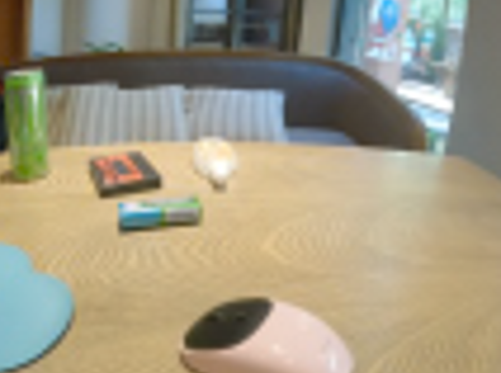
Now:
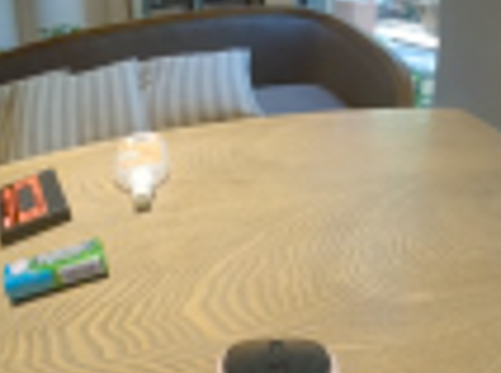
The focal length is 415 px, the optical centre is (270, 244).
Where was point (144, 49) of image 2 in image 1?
[188, 77]
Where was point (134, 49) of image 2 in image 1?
[179, 76]
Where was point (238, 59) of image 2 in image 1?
[274, 99]
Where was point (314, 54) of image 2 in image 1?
[341, 104]
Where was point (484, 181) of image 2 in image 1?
[476, 205]
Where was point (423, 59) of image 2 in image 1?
[438, 120]
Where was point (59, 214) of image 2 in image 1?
[152, 181]
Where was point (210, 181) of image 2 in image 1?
[269, 179]
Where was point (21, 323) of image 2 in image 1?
[130, 243]
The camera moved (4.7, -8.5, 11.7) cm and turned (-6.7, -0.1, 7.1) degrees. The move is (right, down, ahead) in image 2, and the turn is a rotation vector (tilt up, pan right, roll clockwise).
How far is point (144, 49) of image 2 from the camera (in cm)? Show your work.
Match in image 1: (188, 77)
Lens distortion: too large to triangulate
Estimated depth ≈ 124.9 cm
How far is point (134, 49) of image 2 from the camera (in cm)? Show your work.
Match in image 1: (179, 76)
Lens distortion: too large to triangulate
Estimated depth ≈ 124.4 cm
